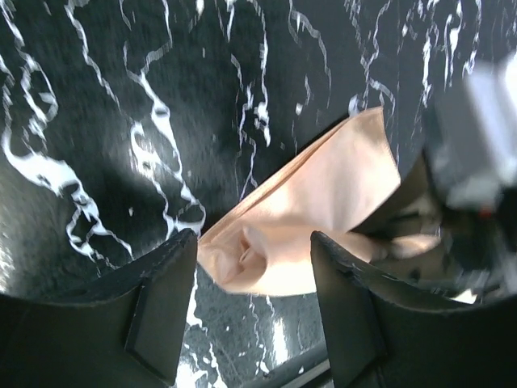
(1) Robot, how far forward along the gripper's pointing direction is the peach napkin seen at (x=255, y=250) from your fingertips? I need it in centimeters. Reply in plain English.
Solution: About 1.8 centimetres.
